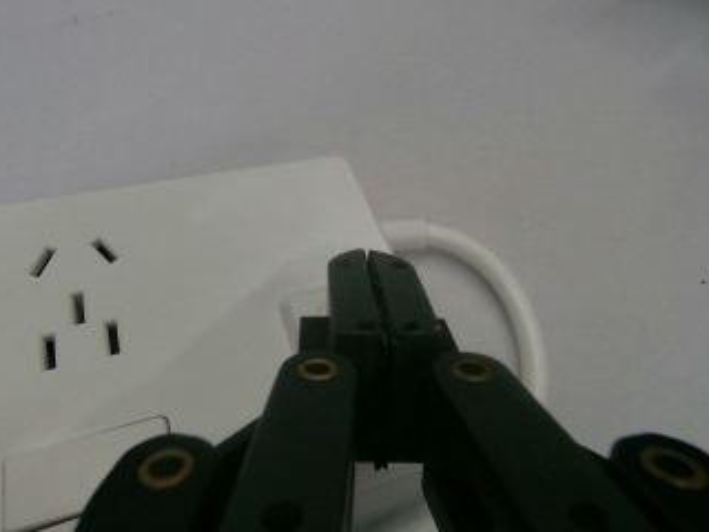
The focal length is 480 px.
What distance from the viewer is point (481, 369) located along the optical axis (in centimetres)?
7.4

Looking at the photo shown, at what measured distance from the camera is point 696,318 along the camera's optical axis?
0.546 ft

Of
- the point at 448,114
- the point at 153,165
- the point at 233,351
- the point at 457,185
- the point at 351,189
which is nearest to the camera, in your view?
the point at 233,351

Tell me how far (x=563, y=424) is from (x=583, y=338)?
30 millimetres

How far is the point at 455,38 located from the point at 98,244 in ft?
0.628

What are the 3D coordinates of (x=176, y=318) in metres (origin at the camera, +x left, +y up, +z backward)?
(0.041, -0.012, -0.107)

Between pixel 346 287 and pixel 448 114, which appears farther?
pixel 448 114

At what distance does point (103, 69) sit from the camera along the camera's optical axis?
0.587 ft

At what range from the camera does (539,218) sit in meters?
0.178

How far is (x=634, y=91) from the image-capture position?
0.233 metres

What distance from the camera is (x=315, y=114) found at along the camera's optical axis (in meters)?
0.186

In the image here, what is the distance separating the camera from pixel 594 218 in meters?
0.183

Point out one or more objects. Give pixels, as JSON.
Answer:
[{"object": "cable", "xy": [512, 295]}]

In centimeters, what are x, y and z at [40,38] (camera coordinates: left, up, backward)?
(12.6, 9.1, -18.2)

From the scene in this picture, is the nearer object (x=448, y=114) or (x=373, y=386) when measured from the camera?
(x=373, y=386)

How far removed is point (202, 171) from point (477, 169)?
0.101 metres

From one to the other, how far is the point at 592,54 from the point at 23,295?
10.36 inches

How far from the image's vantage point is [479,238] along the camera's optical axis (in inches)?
6.60
